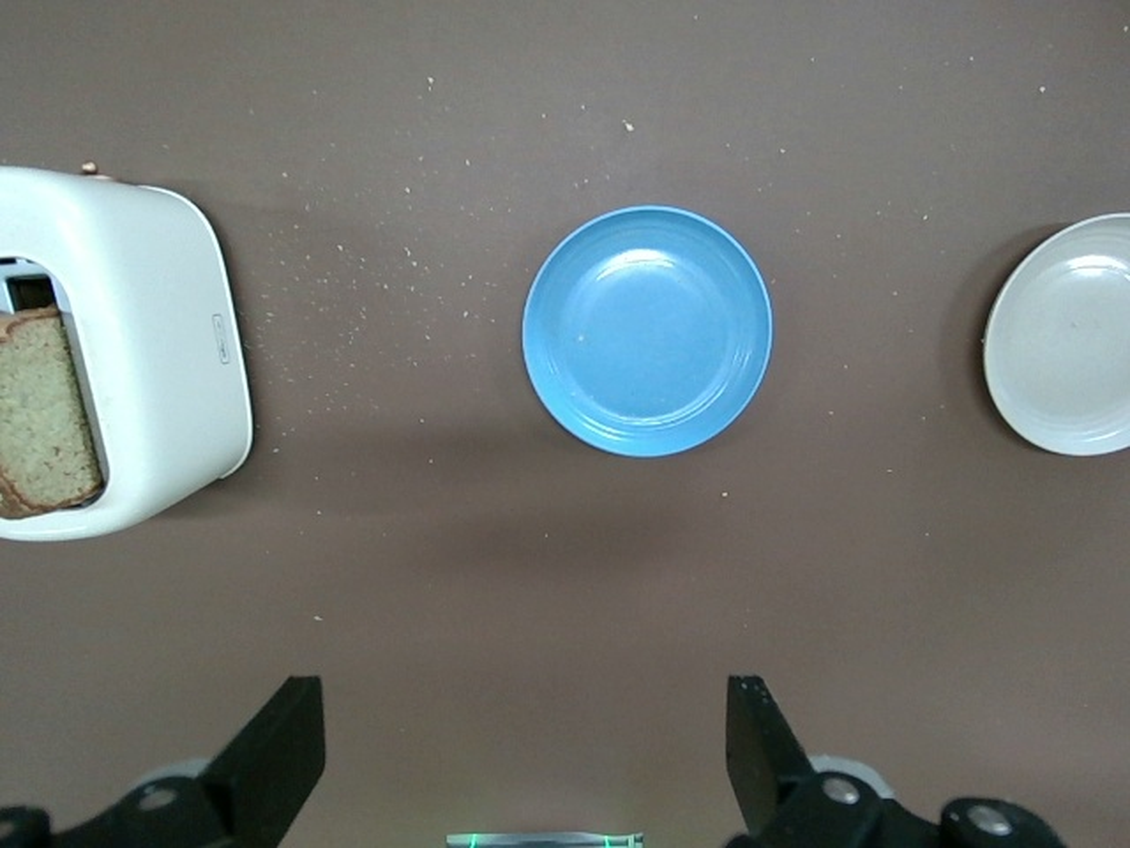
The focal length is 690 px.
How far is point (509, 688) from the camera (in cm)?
64.0
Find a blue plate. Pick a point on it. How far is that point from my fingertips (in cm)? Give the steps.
Where the fingertips would meet: pixel (528, 690), depth ≈ 16.4 cm
Blue plate: pixel (648, 317), depth ≈ 55.8 cm
Forward = object depth - fingertip depth = 55.8 - 16.4 = 39.4 cm
Right of the fingertips ≈ 7.3 cm
Down from the fingertips ≈ -15.5 cm
Distance = sqrt(forward^2 + right^2 + down^2) = sqrt(39.4^2 + 7.3^2 + (-15.5)^2) = 43.0 cm
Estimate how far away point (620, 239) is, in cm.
53.9
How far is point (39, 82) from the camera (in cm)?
51.0
